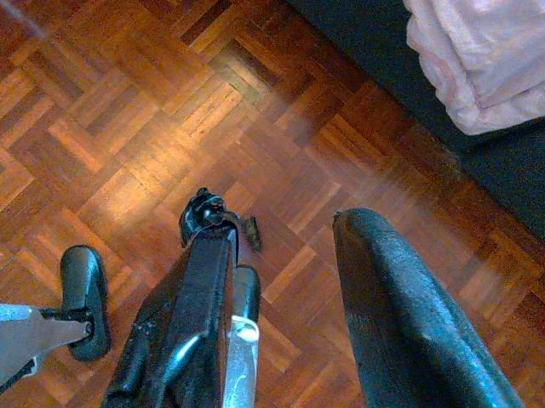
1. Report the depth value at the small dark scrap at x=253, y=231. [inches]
~26.7 inches.
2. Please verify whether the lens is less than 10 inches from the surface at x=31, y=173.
No.
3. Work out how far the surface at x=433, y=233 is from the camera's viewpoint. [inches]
~27.9 inches.
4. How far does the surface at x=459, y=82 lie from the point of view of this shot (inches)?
~15.4 inches.
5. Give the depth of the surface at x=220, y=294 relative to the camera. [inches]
~2.6 inches.
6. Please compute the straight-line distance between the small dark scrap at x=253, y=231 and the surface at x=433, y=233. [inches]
~15.0 inches.
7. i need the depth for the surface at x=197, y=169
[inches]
~26.8 inches.
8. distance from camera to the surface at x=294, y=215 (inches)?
~27.1 inches.
